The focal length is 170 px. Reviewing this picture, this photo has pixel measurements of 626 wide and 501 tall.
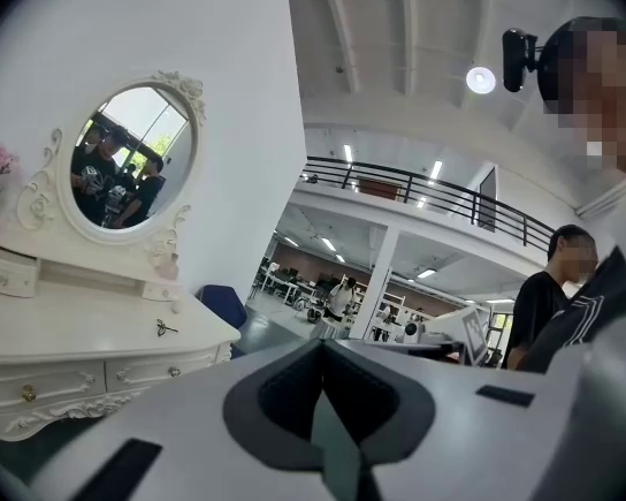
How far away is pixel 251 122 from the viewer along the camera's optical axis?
2.737ft

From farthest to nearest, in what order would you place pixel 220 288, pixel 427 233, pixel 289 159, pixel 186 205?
pixel 427 233
pixel 289 159
pixel 220 288
pixel 186 205

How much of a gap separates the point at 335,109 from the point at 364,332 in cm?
568.1

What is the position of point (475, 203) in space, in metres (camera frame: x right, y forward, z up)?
(3.106, 2.517, 0.937)

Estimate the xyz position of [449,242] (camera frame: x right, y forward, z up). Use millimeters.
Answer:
(2297, 2466, 152)

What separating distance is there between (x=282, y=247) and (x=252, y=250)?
4327mm

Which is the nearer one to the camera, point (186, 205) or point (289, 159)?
point (186, 205)

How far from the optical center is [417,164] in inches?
172.11

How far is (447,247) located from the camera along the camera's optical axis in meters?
2.565

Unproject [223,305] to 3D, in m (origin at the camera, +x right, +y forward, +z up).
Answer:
(-0.558, 0.988, -0.342)

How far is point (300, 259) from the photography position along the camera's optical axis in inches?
217.91

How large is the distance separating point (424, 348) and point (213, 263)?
106.2 cm

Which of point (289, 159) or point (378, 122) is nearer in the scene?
point (289, 159)

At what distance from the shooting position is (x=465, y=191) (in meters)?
2.611

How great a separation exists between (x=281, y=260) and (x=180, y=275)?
188.26 inches

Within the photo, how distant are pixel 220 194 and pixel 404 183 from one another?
3.572 m

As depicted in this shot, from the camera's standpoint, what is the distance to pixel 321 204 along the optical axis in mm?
3452

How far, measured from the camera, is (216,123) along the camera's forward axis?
25.83 inches

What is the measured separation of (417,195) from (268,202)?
3.271 metres

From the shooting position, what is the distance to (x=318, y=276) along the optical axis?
17.728ft

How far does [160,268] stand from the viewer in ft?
1.932

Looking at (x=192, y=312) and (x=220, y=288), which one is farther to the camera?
(x=220, y=288)

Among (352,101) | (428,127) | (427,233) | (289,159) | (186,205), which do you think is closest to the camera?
(186,205)
